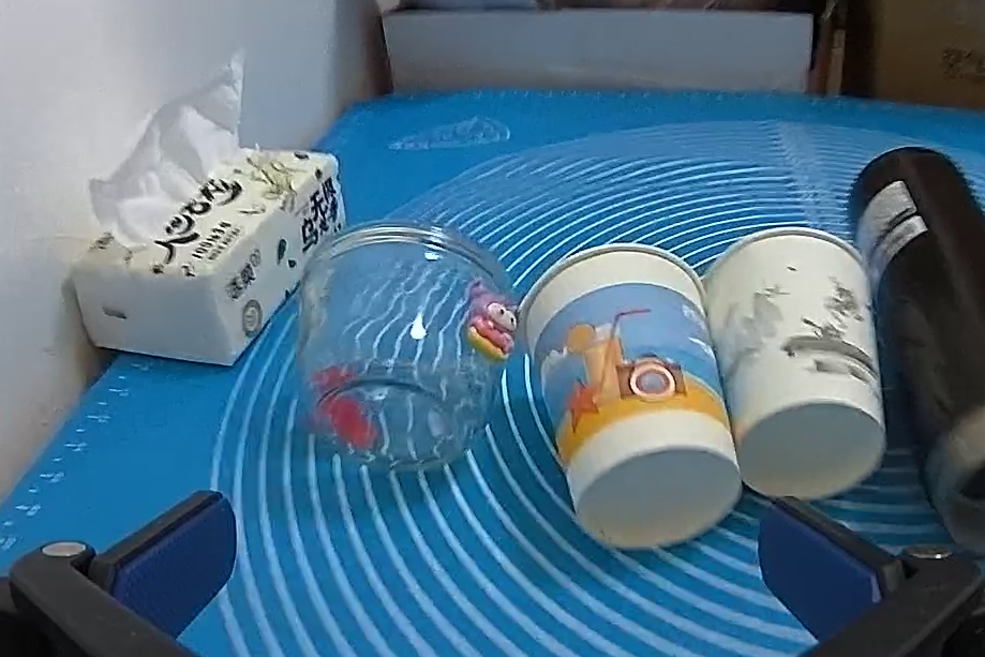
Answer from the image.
- Would a gripper nudging the tissue pack straight to the image's vertical midline push it right or left?
1) left
2) right
- 2
- If someone blew on the tissue pack from the side facing away from the middle of the photo, which way would it drift in the image, right or left?
1) left
2) right
- 2
